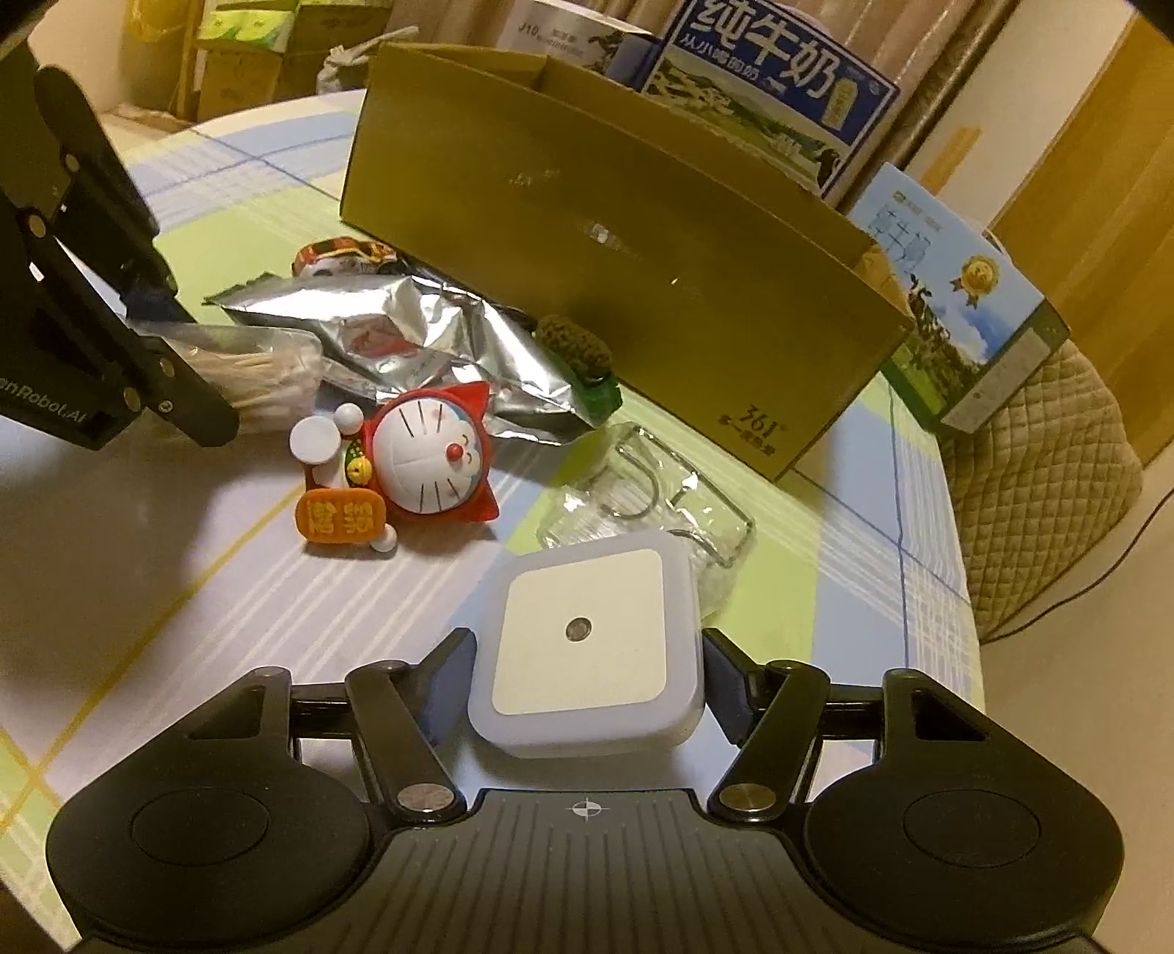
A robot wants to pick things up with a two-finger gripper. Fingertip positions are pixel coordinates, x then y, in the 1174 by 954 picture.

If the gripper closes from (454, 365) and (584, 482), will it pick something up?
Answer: No

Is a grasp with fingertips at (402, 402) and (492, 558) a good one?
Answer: Yes

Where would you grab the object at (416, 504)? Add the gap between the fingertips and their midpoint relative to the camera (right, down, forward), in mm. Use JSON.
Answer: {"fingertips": [[370, 410], [449, 570]], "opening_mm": 75, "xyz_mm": [-64, -9, 188]}

